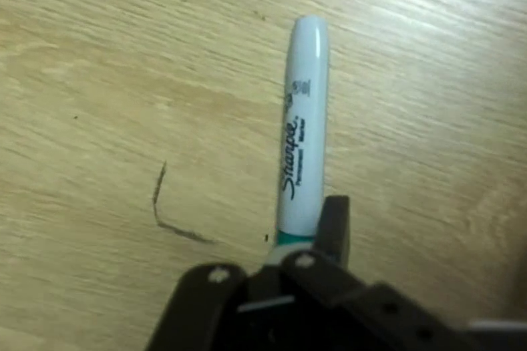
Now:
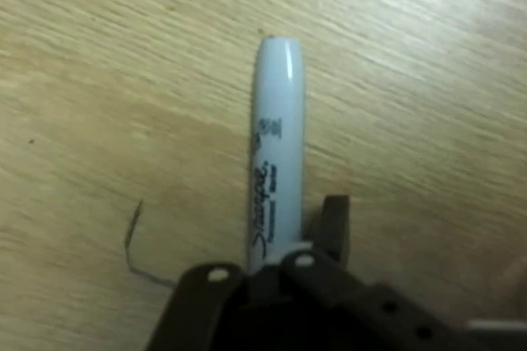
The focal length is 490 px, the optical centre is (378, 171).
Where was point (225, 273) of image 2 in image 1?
on the gripper
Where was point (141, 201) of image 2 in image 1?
[164, 162]
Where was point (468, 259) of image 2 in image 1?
[448, 196]
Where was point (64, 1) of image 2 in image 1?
[100, 1]
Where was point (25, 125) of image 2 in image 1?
[70, 104]
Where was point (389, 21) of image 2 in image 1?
out of view
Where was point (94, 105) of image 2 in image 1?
[125, 83]
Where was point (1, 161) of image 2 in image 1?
[50, 136]
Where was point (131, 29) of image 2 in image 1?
[153, 18]
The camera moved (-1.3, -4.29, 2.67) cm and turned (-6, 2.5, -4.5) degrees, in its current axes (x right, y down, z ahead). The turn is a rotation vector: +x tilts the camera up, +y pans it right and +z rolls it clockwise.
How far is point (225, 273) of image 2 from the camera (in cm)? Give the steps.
Match in image 1: it moves with the camera, so can't triangulate
Estimated depth ≈ 10.8 cm
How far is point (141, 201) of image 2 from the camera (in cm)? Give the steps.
Match in image 1: (164, 162)
Lens distortion: small
Corrected for the turn = (164, 162) rotated by (6, -2.5, 4.5) degrees = (139, 92)
Disparity in y = 92 - 201 = -109 px
Pixels from centre = 92 - 171 = -79 px
Depth = (focal length · move down - pixels from centre · move ahead) / disparity = (490 · (-4.29) - (-79) · 2.67) / (-109) = (-2102.1 - (-210.93)) / (-109) = -1891.17 / (-109) = 17.4 cm
